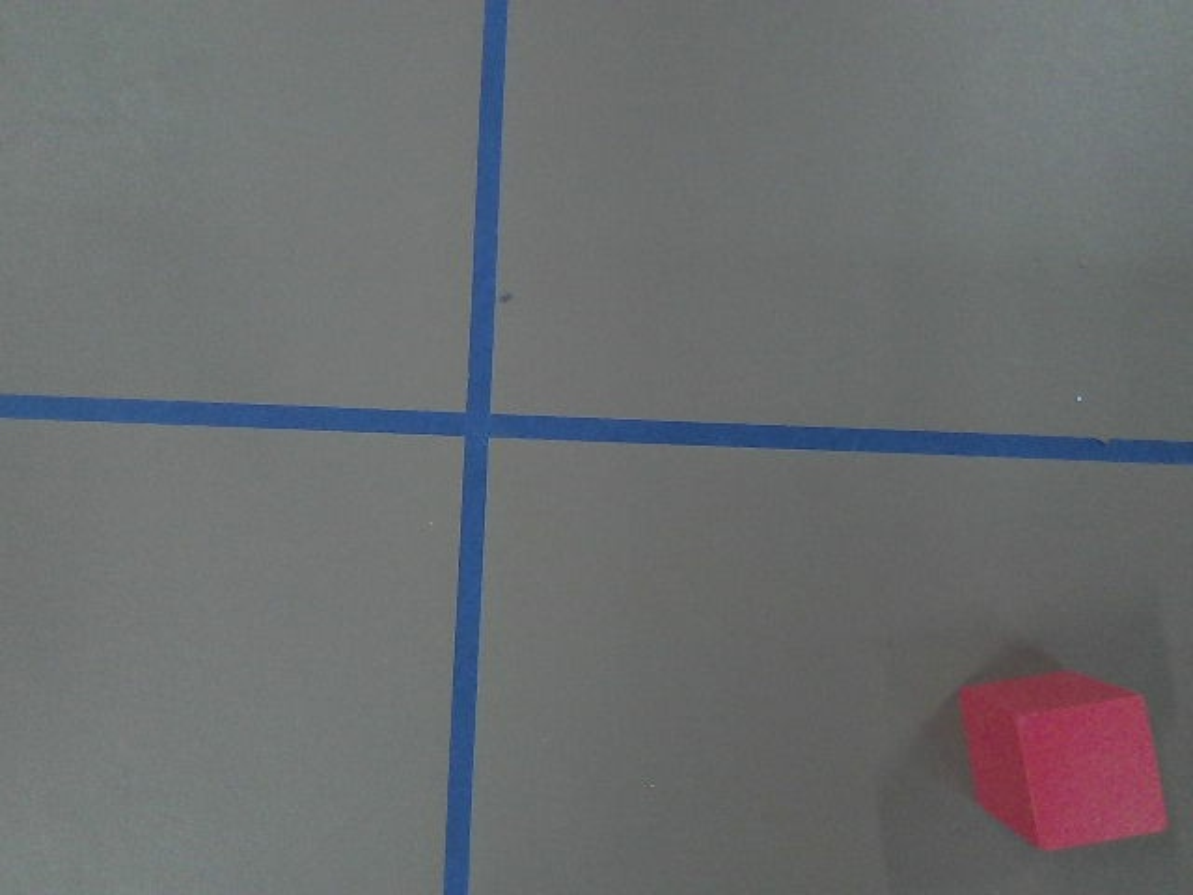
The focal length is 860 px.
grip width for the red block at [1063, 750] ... 3 inches.
